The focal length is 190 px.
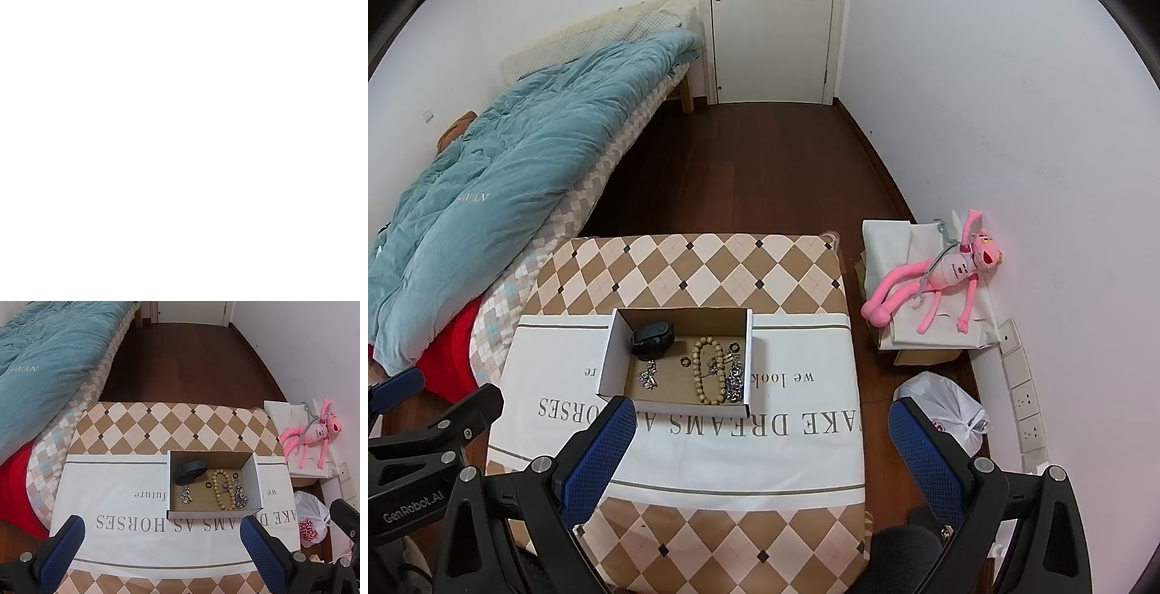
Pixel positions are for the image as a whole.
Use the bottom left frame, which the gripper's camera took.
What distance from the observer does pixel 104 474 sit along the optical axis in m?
0.400

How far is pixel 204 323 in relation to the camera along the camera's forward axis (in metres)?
1.944

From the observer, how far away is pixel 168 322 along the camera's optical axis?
1906 millimetres

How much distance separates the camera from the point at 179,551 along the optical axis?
1.066 feet

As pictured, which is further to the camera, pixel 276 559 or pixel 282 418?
pixel 282 418

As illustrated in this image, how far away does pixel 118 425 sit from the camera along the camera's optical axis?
476mm

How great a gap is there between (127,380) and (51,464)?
40.01 inches

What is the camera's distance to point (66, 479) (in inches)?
15.13

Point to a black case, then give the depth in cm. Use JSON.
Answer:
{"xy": [191, 469], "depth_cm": 36.5}

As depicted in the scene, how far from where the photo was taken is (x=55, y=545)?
0.067 meters

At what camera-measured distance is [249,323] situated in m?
1.488

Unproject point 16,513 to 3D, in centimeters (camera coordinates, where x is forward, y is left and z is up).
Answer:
(35.5, 45.0, -17.7)

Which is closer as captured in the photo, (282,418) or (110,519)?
(110,519)

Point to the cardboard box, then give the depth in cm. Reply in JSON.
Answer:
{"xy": [258, 482], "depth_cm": 34.0}

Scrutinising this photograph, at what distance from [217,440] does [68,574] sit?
18.21 inches

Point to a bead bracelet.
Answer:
[221, 490]

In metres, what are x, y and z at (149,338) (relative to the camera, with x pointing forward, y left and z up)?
(1.645, 0.277, 1.090)

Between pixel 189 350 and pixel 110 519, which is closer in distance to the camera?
pixel 110 519

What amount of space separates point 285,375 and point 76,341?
4.118 ft

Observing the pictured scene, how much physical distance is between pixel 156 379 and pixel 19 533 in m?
1.301
